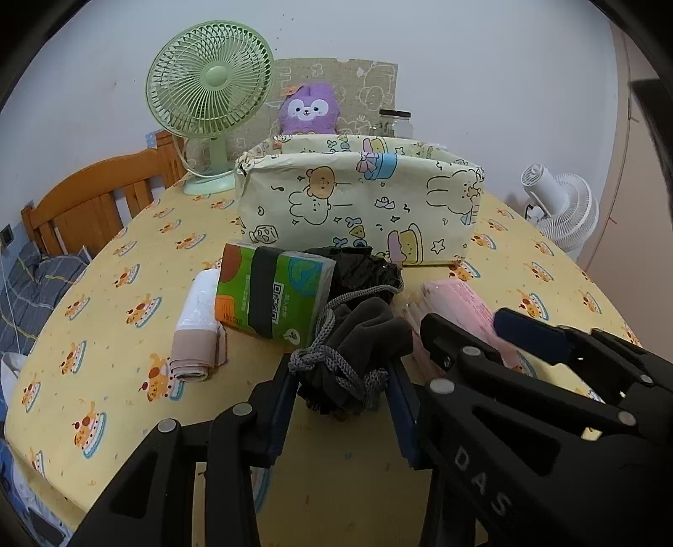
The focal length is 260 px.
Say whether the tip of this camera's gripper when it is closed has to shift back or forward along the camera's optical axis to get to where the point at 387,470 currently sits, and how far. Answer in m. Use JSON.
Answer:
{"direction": "back", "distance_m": 0.028}

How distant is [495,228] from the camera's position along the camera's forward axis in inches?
12.46

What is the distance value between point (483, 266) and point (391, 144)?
0.185 metres

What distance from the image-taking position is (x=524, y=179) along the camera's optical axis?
562mm

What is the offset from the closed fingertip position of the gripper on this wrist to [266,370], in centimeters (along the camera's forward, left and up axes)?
(1.6, 4.3, -1.1)

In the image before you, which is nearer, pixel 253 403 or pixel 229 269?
pixel 253 403

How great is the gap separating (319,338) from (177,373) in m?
0.092

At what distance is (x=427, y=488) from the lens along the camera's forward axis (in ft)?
0.306

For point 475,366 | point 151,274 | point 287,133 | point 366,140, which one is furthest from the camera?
point 287,133

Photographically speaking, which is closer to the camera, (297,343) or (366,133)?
(297,343)

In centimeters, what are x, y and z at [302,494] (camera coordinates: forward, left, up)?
(9.2, 1.7, -9.2)

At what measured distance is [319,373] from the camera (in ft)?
0.343

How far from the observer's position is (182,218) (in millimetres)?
323

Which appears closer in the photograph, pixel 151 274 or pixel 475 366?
pixel 475 366

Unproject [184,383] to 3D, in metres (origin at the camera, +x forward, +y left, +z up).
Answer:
(0.133, 0.096, -0.055)

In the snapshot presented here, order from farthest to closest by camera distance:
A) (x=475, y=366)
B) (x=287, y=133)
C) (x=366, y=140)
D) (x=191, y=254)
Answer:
(x=287, y=133) → (x=366, y=140) → (x=191, y=254) → (x=475, y=366)

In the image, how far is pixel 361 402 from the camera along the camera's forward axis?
105 millimetres

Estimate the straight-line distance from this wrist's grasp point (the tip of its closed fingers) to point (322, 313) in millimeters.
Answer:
28

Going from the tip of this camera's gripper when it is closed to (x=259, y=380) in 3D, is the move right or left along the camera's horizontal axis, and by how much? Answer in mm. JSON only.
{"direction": "left", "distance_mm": 46}

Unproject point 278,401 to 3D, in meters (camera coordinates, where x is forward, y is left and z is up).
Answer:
(0.079, 0.020, -0.036)

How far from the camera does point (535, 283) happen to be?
0.721ft

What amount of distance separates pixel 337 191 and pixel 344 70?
0.558 m

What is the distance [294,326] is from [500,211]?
42.3 centimetres

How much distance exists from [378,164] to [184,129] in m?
0.346

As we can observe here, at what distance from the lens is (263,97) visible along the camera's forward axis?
0.342 m

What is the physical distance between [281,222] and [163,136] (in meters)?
0.613

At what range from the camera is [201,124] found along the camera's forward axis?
302 mm
